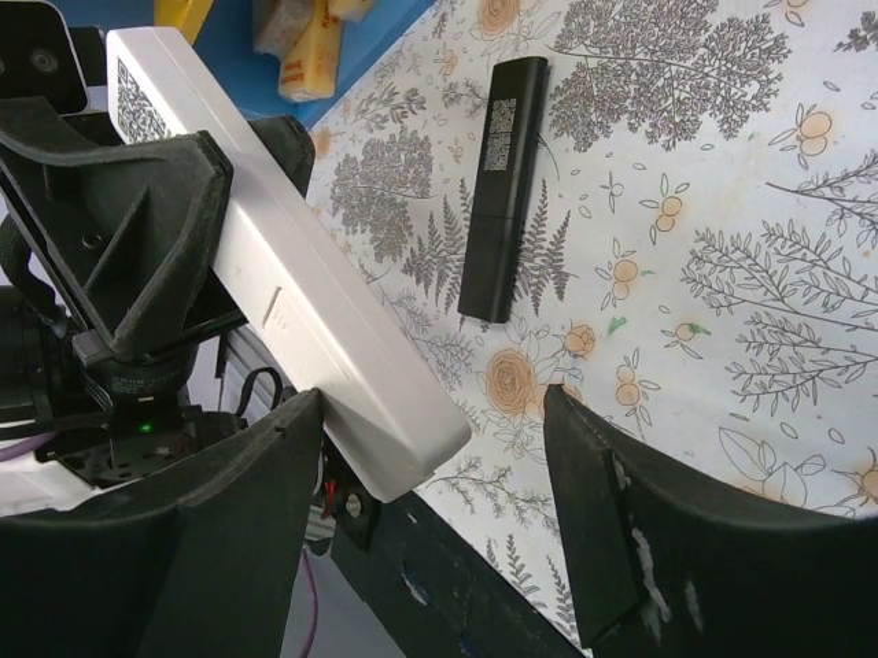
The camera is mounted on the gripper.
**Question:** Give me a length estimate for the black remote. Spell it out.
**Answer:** Fifteen centimetres.

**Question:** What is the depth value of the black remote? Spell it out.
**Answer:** Thirty-one centimetres.

